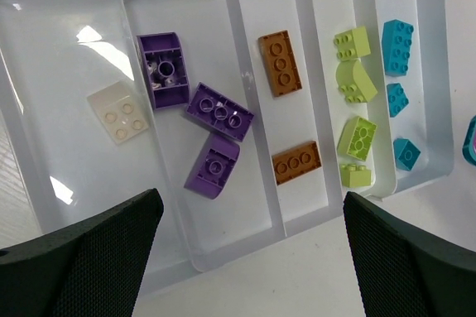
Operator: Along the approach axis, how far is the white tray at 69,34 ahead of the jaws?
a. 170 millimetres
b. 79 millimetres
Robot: a.
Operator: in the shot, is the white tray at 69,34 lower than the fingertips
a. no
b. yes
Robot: a.
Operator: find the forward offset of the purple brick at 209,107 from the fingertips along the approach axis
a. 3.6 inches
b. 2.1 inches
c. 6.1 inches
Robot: c.
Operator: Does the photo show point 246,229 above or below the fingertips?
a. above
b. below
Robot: b.
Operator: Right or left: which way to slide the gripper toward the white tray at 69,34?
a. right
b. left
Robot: b.
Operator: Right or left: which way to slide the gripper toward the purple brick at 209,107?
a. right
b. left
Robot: b.
